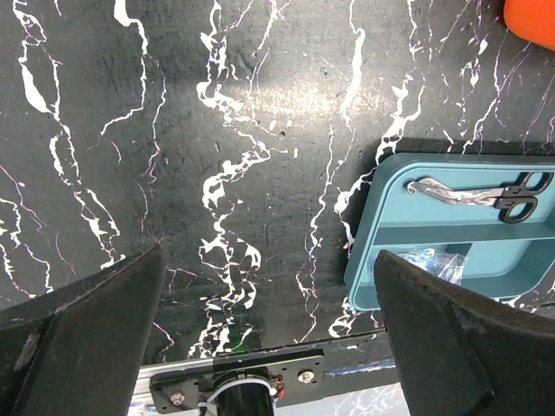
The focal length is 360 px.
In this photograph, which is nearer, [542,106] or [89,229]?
[89,229]

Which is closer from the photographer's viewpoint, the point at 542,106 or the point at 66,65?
the point at 66,65

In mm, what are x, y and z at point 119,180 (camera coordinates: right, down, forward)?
(-110, -20, 244)

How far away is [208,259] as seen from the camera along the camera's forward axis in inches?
11.83

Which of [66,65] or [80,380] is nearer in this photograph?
[80,380]

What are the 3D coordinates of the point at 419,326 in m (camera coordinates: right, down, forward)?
(0.041, 0.034, 0.103)

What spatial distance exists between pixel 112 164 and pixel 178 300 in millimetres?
142

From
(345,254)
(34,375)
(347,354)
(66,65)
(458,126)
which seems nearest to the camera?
(34,375)

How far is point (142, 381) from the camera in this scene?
378 mm

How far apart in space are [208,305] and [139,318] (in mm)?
218

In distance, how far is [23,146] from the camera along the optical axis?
0.715 feet

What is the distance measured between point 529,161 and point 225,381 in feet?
1.173

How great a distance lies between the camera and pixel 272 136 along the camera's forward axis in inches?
9.83

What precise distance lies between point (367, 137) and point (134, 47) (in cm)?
16.8

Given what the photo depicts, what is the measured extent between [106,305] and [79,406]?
2.5 centimetres

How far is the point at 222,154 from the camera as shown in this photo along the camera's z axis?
0.819 ft

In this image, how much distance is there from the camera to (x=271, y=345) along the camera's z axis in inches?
15.24

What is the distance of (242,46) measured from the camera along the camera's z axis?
0.212m

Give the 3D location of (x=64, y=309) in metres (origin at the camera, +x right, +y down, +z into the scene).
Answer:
(-0.049, 0.023, 0.079)

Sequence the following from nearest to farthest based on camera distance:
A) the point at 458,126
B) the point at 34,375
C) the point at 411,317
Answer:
the point at 34,375 → the point at 411,317 → the point at 458,126

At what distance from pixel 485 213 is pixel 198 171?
266 mm

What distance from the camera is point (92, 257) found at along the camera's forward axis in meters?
0.276

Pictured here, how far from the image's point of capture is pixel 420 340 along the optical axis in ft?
0.336
